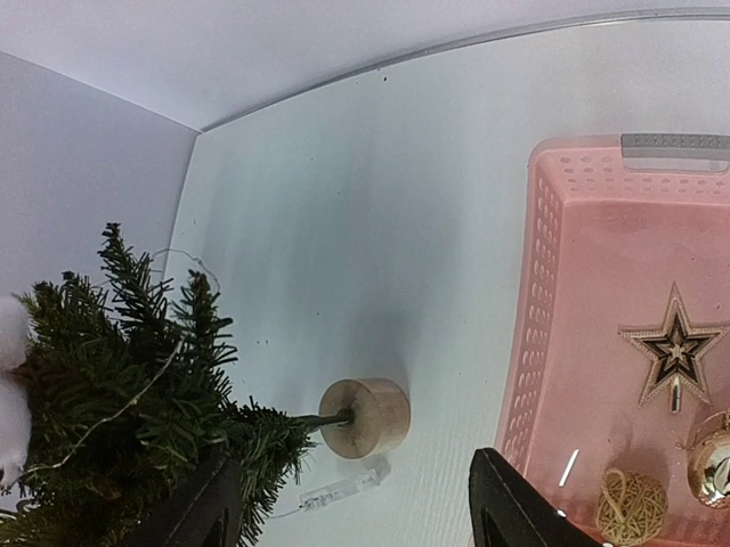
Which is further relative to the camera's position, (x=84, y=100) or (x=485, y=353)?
(x=84, y=100)

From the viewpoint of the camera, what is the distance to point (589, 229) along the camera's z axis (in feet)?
0.919

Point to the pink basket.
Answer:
[530,308]

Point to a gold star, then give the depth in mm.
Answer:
[675,348], 220 mm

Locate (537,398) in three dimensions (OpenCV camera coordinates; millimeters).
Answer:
(141, 97, 274)

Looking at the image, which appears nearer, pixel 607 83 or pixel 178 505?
pixel 178 505

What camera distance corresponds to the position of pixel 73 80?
53.2 centimetres

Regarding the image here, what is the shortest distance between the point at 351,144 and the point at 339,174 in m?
0.042

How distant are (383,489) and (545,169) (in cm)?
32.6

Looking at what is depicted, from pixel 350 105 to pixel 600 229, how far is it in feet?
1.122

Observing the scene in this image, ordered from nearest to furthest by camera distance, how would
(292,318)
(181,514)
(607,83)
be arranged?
(181,514), (607,83), (292,318)

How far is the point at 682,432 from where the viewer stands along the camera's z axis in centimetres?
20.3

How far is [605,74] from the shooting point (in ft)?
0.928

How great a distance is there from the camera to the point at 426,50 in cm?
42.5

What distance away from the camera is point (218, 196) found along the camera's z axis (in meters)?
0.638

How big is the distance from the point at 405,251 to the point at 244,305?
0.262 m

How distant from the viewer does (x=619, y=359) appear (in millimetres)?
247

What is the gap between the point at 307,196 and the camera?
1.622ft

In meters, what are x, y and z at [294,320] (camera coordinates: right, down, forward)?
(-0.075, 0.056, 0.467)
